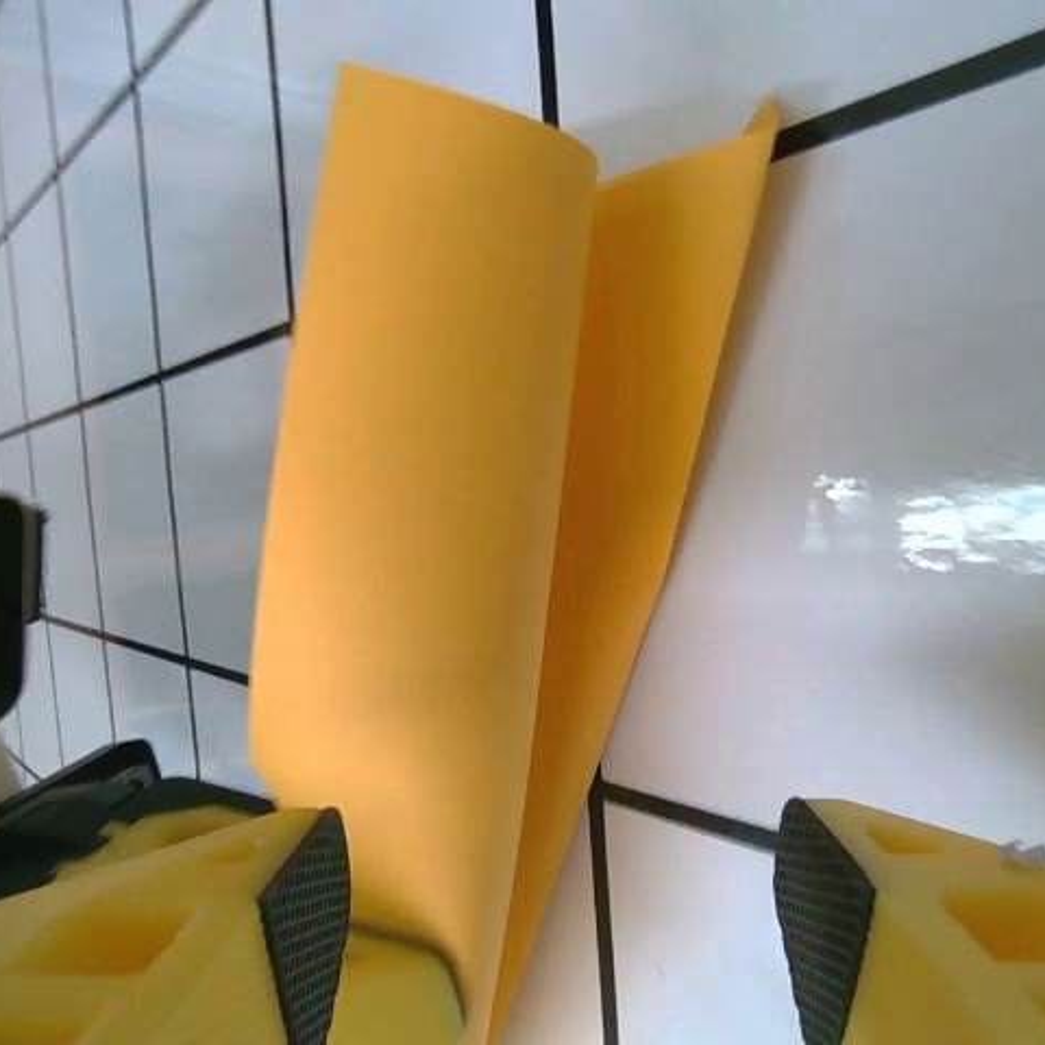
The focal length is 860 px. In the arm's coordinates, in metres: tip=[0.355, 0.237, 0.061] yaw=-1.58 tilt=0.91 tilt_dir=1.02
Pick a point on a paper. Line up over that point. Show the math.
Paper: pixel (512, 321)
Where the gripper would land: (800, 754)
Gap right in the image: about -0.017 m
Gap up in the image: about 0.060 m
Image right, in the arm's axes = (cos(yaw), sin(yaw)) = (cos(-1.58), sin(-1.58)) = (-0.009, -1.000)
Image up, in the arm's axes = (-sin(yaw), cos(yaw)) = (1.000, -0.009)
Move = gap right * image right + gap up * image up = -0.017 * (-0.009, -1.000) + 0.060 * (1.000, -0.009) = (0.060, 0.016) m
Goal = tip + move = (0.355, 0.237) + (0.060, 0.016) = (0.415, 0.253) m
Length of the move = sqrt(0.060^2 + 0.016^2) = 0.062 m
Lined up to begin with (within 0.02 m)? 0.062 >= 0.02, so no
